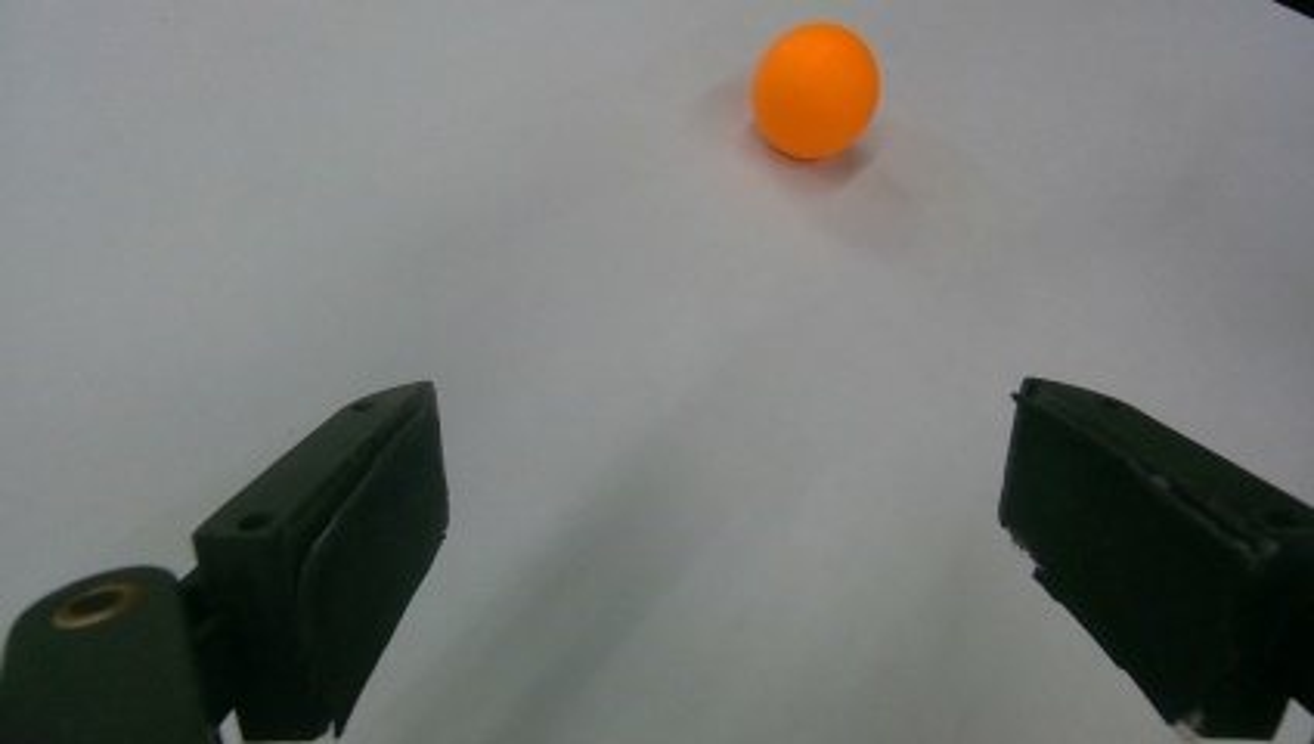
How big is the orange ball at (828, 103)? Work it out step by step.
True span ≈ 3.9 cm
Endpoints: (771, 46), (861, 136)
Apparent span = √((861 − 771)² + (136 − 46)²) = 127 px
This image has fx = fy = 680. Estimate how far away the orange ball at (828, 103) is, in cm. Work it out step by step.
Distance = focal length × true span ÷ apparent span = 680 × 3.9 ÷ 127 = 20.9 cm
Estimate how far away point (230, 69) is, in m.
0.214
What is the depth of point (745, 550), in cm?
15.4
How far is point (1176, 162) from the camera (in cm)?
25.2
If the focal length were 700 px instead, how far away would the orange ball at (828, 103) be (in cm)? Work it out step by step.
Distance = focal length × true span ÷ apparent span = 700 × 3.9 ÷ 127 = 21.5 cm
